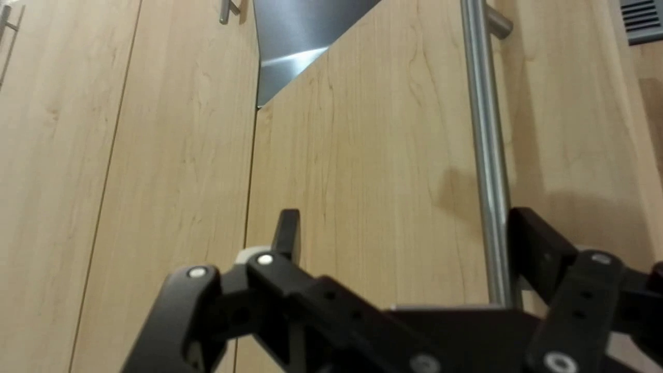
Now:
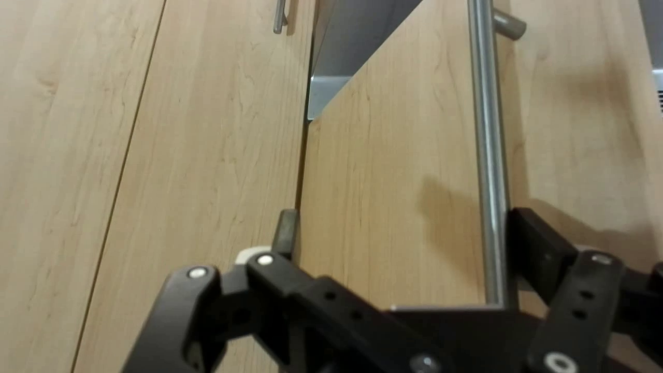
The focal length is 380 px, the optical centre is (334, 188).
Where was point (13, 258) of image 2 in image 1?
[28, 271]
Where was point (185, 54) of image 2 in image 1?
[154, 62]
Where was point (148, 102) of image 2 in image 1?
[124, 115]
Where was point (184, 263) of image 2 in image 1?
[153, 267]
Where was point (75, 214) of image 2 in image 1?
[71, 227]
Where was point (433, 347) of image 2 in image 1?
on the gripper
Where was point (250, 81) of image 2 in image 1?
[207, 78]
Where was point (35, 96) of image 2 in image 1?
[44, 125]
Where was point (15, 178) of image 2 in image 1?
[30, 200]
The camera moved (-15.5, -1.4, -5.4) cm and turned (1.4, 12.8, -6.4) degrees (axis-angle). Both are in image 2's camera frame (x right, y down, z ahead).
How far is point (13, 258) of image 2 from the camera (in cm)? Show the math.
Match in image 1: (28, 271)
Lens distortion: small
With the camera's turn undone = (28, 271) rotated by (-1.4, -12.8, 6.4) degrees = (-160, 254)
Parallax in x = -160 - 13 = -173 px
Pixels from centre = -160 - 334 = -494 px
Depth = (focal length * move right - pixels from centre * move ahead) / parallax = (380 * (-15.5) - (-494) * (-5.4)) / (-173) = (-5890 - 2667.6) / (-173) = -8557.6 / (-173) = 49.5 cm
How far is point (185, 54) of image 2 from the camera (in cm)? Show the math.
Match in image 1: (154, 62)
Lens distortion: small
With the camera's turn undone = (154, 62) rotated by (-1.4, -12.8, 6.4) degrees = (56, 28)
Parallax in x = 56 - 185 = -129 px
Pixels from centre = 56 - 334 = -278 px
Depth = (focal length * move right - pixels from centre * move ahead) / parallax = (380 * (-15.5) - (-278) * (-5.4)) / (-129) = (-5890 - 1501.2) / (-129) = -7391.2 / (-129) = 57.3 cm
